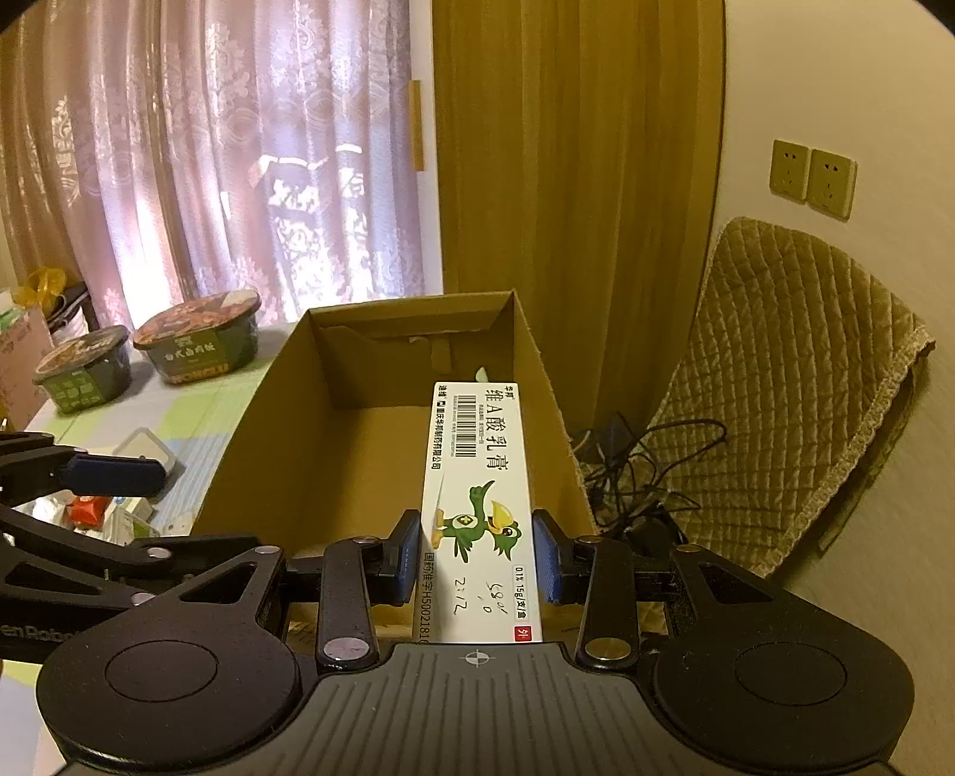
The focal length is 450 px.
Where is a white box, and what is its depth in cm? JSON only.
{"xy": [476, 594], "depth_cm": 11.6}
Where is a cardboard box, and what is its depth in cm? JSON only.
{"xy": [323, 462], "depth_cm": 42.0}
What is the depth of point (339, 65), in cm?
102.8
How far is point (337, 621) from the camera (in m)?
0.06
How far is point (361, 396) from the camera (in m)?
0.48
